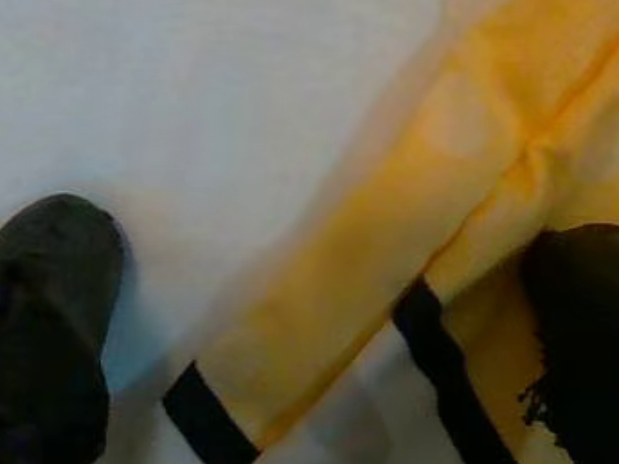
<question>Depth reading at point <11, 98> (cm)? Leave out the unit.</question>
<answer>10.1</answer>
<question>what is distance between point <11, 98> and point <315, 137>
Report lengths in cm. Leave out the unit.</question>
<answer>4.4</answer>
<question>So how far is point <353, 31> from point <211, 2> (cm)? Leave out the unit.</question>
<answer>2.2</answer>
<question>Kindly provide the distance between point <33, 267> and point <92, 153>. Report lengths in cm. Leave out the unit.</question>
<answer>2.8</answer>
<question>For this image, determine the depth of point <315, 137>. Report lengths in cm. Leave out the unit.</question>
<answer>10.4</answer>
